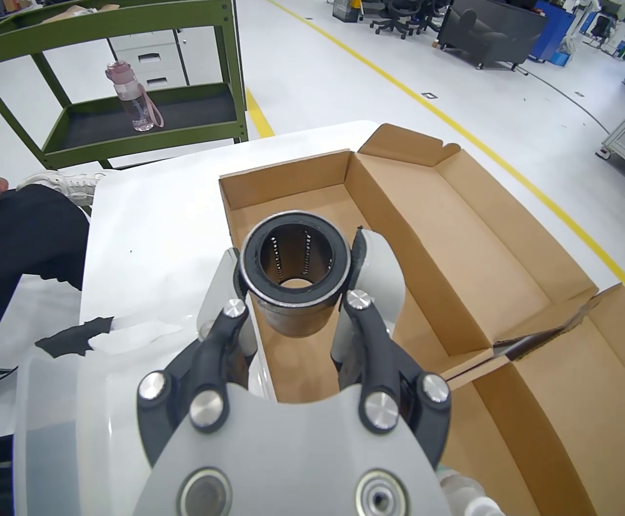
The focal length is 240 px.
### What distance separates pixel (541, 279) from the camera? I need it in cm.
32 centimeters.

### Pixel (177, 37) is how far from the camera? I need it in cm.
132 centimeters.

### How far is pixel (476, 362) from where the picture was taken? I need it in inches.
8 inches.

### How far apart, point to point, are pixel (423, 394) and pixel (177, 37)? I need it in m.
1.99 meters.

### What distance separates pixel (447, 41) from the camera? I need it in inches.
96 inches.

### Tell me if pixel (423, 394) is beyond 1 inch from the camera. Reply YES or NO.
YES.

